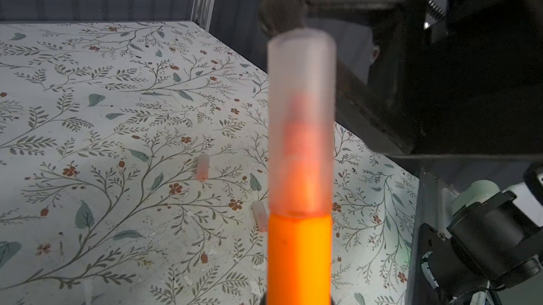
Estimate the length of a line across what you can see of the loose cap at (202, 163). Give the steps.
Real span: about 4.2 cm
Endpoints: (201, 181), (203, 152)
Span in the image = sqrt((203 - 201)^2 + (181 - 152)^2) = 29 px
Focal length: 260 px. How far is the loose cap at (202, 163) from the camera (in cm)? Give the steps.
Depth = focal length * real span / span in the image = 260 * 4.2 / 29 = 37.7 cm
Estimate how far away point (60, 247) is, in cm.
22.9
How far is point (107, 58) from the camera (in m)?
0.444
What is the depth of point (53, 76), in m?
0.364
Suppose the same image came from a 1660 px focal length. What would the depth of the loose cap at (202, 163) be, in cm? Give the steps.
Depth = focal length * real span / span in the image = 1660 * 4.2 / 29 = 240.4 cm
